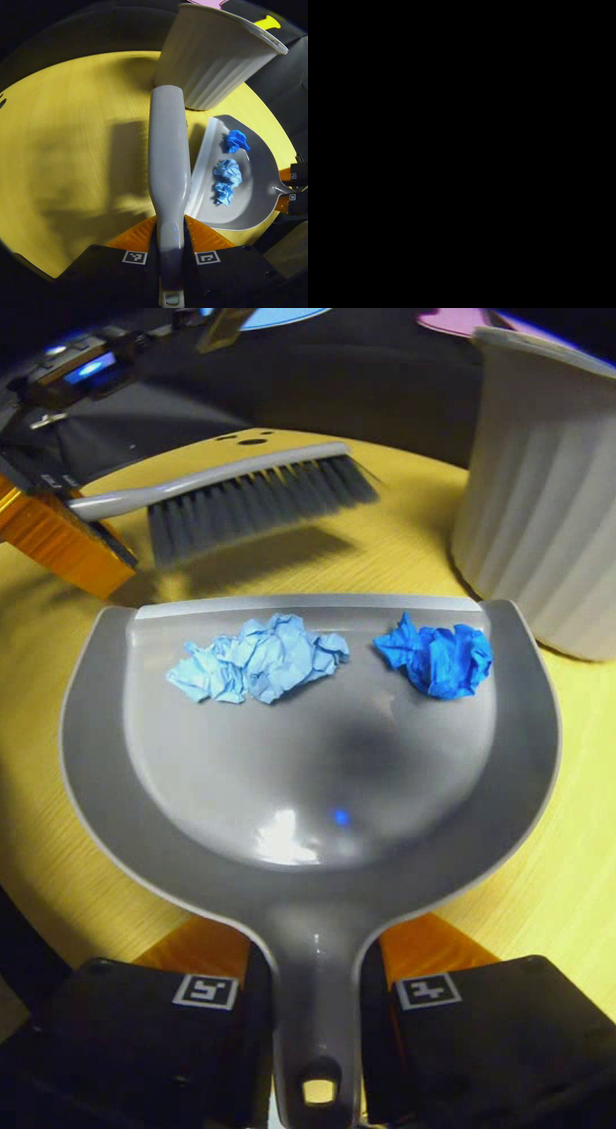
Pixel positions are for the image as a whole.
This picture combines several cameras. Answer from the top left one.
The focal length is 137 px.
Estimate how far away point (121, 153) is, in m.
0.189
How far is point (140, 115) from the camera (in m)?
0.216
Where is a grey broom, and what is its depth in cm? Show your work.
Pixel: (168, 162)
Edge pixels: (151, 198), (188, 195)
Size in pixels = sqrt((188 - 151)^2 + (198 - 195)^2) = 37 px
Actual size: about 2.6 cm
Depth = focal length * actual size / size in pixels = 137 * 2.6 / 37 = 9.6 cm
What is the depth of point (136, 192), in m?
0.181
